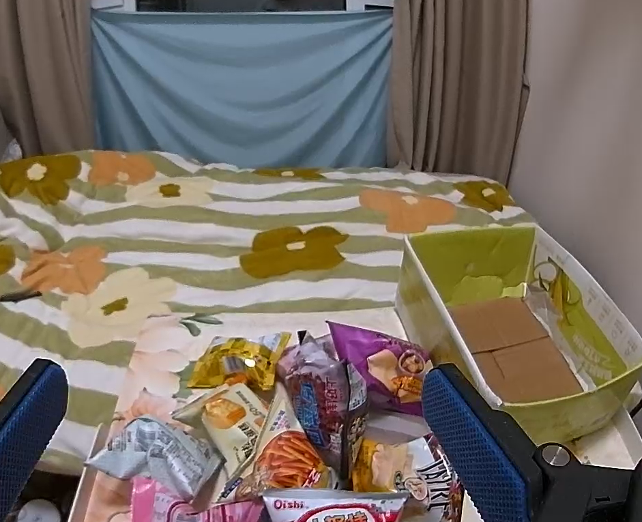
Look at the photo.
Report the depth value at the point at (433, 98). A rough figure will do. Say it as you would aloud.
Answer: five feet
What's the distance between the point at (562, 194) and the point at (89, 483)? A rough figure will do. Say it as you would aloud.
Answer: five feet
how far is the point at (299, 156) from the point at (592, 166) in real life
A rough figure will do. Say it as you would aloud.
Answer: four feet
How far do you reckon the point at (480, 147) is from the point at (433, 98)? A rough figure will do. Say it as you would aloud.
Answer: one foot
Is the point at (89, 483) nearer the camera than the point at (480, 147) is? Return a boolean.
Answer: true
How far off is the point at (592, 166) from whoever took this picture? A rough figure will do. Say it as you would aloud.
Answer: four feet
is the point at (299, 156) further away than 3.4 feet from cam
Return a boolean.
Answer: true
